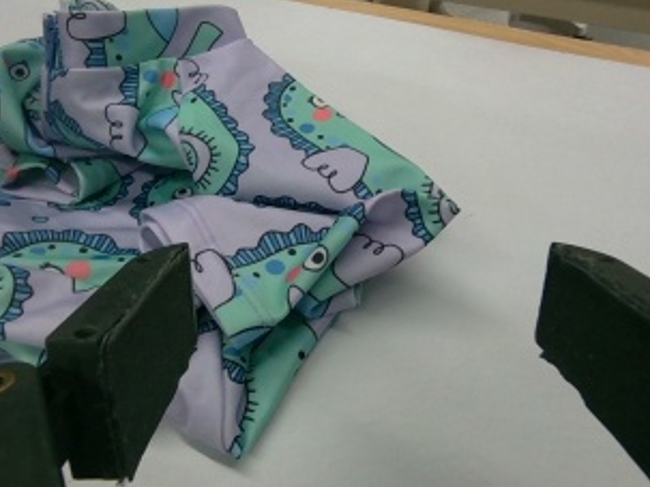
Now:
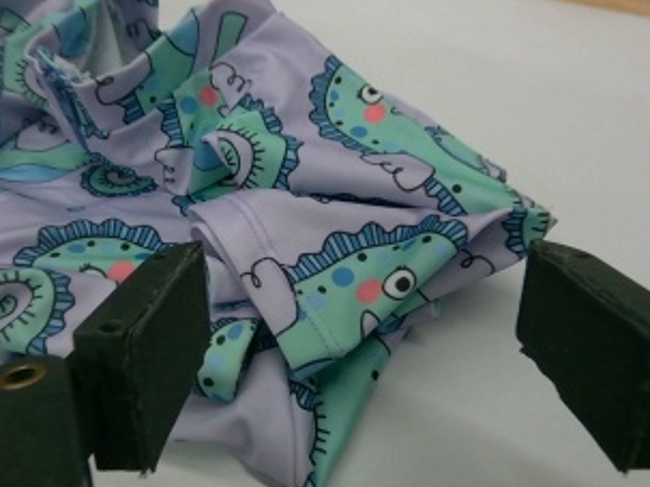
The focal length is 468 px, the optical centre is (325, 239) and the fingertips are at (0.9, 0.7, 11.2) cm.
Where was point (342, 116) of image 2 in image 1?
[293, 115]
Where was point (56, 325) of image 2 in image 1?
[15, 312]
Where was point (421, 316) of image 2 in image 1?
[344, 302]
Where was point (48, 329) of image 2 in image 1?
[7, 315]
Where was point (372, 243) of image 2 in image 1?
[300, 241]
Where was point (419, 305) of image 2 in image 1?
[340, 290]
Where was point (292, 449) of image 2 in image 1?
[221, 415]
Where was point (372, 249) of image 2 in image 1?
[300, 246]
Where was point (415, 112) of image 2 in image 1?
[357, 122]
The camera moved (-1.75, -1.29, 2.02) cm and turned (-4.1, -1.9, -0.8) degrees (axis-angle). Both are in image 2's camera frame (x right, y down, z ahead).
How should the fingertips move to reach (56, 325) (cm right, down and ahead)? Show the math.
Same point in image 1: (15, 312)
Lens distortion: small
With the camera's turn undone = (15, 312) rotated by (4.1, 1.9, 0.8) degrees = (39, 273)
Disparity in y = 273 - 325 = -52 px
Pixels from centre = 273 - 239 = 34 px
Depth = (focal length * move down - pixels from centre * move ahead) / disparity = (468 * (-1.29) - 34 * 2.02) / (-52) = (-603.72 - 68.68) / (-52) = -672.4 / (-52) = 12.9 cm
Right of the camera = (x - centre x) * depth / focal length = (56 - 325) * 12.9 / 468 = -7.4 cm
Down from the camera = (y - centre y) * depth / focal length = (325 - 239) * 12.9 / 468 = 2.4 cm
From the fingertips = (right, down, depth) - fingertips = (-7.4, 2.4, 12.9) - (0.9, 0.7, 11.2) = (-8.3, 1.7, 1.7) cm
Between the fingers? no
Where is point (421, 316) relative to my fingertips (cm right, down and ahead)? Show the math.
Same point in image 1: (344, 302)
Lens distortion: small
With the camera's turn undone = (344, 302) rotated by (4.1, 1.9, 0.8) degrees = (359, 269)
Disparity in x = 359 - 421 = -62 px
Pixels from centre = 359 - 325 = 34 px
Depth = (focal length * move right - pixels from centre * move ahead) / disparity = (468 * (-1.75) - 34 * 2.02) / (-62) = (-819 - 68.68) / (-62) = -887.68 / (-62) = 14.3 cm
Right of the camera = (x - centre x) * depth / focal length = (421 - 325) * 14.3 / 468 = 2.9 cm
Down from the camera = (y - centre y) * depth / focal length = (316 - 239) * 14.3 / 468 = 2.4 cm
From the fingertips = (right, down, depth) - fingertips = (2.9, 2.4, 14.3) - (0.9, 0.7, 11.2) = (2.0, 1.7, 3.1) cm
Between the fingers? no
